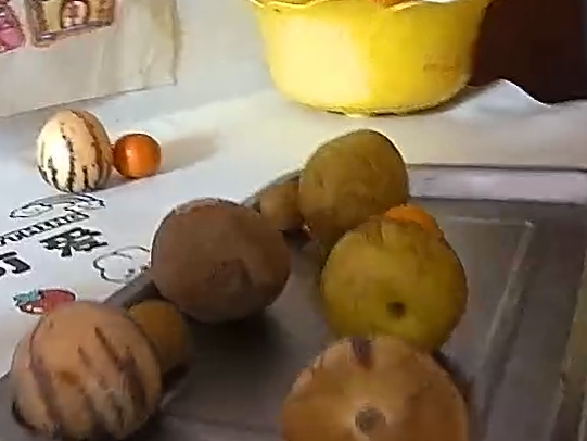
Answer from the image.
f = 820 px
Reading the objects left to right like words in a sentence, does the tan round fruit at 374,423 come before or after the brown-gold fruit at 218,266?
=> after
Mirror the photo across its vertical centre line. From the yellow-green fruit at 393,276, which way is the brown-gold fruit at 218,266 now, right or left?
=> right
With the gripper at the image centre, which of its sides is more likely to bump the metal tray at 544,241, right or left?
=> right
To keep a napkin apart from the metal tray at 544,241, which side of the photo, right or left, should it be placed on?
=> left
